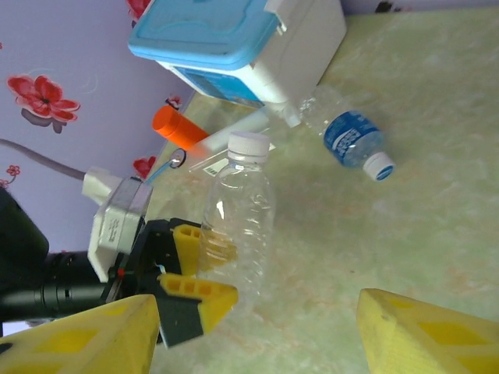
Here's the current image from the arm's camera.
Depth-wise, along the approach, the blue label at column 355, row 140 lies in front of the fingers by 11.3 inches.
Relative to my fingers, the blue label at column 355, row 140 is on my right.
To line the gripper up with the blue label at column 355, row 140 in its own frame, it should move 4.8 inches right and 1.2 inches down.
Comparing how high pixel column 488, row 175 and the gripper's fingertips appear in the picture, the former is higher.
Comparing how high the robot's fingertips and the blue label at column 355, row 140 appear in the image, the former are lower.
